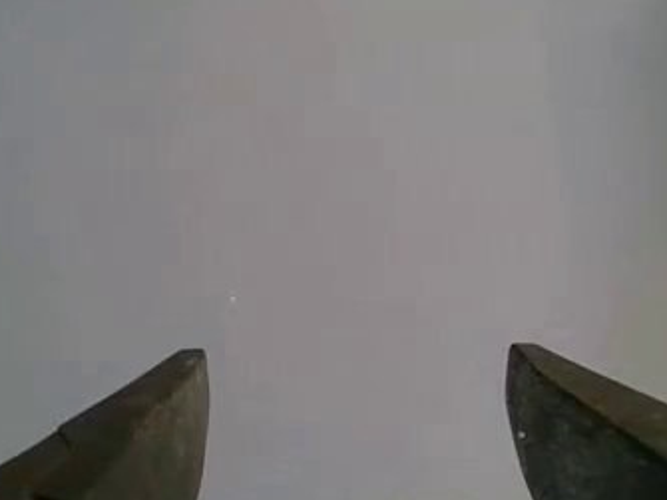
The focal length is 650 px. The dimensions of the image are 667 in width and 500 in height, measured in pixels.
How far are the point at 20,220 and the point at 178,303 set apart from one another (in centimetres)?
6.1

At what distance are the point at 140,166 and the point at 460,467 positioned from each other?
0.156 m

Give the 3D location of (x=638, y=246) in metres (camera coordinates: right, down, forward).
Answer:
(0.121, -0.001, 0.267)

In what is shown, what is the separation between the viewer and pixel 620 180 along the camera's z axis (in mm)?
273

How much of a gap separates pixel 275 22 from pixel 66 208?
4.31 inches

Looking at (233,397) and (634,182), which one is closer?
(233,397)

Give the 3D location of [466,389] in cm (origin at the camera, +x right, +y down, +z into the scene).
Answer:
(4.8, 5.0, 23.5)

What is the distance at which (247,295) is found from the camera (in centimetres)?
22.6

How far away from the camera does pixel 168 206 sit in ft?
0.748

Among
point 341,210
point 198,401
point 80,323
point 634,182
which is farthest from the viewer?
point 634,182

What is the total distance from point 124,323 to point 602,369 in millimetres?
177

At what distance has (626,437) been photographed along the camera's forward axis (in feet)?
0.241

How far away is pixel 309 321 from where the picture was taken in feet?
0.749

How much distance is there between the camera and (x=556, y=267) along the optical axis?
0.256 meters

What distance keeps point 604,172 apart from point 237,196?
15.1cm

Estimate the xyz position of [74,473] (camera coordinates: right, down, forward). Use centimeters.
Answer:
(-2.6, 2.3, 6.3)

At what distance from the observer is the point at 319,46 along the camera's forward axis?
0.850ft

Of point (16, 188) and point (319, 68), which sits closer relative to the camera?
point (16, 188)

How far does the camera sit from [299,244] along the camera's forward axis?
0.235 meters

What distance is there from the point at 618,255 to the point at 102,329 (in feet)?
0.652

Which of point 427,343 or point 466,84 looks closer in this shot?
point 427,343

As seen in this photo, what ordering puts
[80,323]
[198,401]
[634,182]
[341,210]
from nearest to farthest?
[198,401], [80,323], [341,210], [634,182]

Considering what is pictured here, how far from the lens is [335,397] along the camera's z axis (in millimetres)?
223
